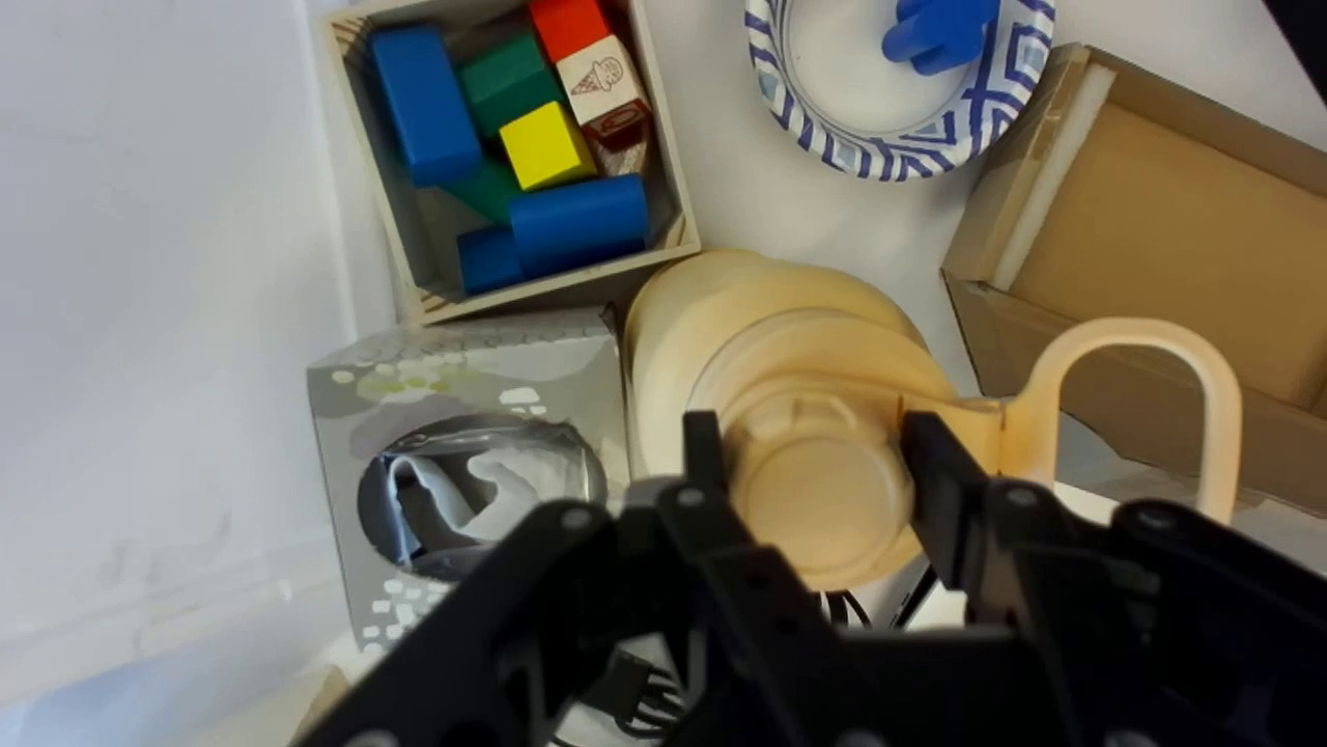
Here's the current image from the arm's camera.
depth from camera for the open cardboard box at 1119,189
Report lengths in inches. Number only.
16.7
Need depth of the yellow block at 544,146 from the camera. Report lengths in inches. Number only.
13.6
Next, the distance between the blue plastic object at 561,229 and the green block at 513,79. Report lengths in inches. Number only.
2.7
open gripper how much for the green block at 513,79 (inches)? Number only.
1.6
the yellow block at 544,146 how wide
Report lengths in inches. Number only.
1.3
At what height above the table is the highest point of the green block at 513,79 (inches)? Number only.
2.2
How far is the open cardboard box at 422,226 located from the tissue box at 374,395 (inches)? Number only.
5.4
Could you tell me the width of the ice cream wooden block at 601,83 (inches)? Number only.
1.3
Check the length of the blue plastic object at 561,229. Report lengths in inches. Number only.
2.4
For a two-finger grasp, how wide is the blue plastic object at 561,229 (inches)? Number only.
1.4
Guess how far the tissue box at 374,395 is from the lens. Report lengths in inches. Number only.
10.9
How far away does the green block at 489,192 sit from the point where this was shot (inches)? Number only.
14.4
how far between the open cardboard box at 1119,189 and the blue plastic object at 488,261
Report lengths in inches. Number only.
13.7
